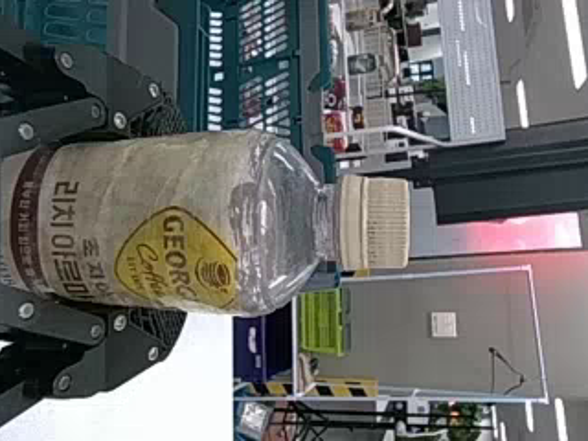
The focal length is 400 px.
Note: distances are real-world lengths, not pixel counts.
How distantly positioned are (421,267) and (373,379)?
0.649 metres

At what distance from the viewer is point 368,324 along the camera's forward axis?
2.154m

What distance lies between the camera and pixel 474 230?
80.46 inches

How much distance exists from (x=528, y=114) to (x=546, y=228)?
166.49 inches

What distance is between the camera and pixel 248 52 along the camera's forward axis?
1.872 feet

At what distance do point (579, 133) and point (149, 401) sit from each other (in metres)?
1.515

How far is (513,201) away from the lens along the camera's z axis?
1.376 metres

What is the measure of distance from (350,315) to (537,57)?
474.6 cm

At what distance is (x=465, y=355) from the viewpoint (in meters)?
1.940

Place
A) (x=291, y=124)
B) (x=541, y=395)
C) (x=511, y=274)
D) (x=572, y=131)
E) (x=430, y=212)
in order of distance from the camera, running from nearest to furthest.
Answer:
(x=291, y=124)
(x=572, y=131)
(x=541, y=395)
(x=511, y=274)
(x=430, y=212)

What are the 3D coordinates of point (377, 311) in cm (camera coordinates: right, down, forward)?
(45.9, 49.6, 214.5)

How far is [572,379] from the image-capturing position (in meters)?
1.759

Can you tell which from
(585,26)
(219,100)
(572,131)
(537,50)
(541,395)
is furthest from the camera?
(537,50)

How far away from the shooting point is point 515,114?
18.719 feet

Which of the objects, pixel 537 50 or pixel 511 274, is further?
pixel 537 50

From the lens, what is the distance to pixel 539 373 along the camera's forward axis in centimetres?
180.7

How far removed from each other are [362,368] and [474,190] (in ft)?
3.932

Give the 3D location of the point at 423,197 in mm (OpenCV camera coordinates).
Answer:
(725, -128, 2170)

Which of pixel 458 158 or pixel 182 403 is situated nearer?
pixel 182 403

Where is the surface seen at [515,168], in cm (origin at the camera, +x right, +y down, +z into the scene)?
(76.6, -18.1, 130.7)

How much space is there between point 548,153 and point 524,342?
1055 millimetres

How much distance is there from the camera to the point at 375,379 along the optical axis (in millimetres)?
2086
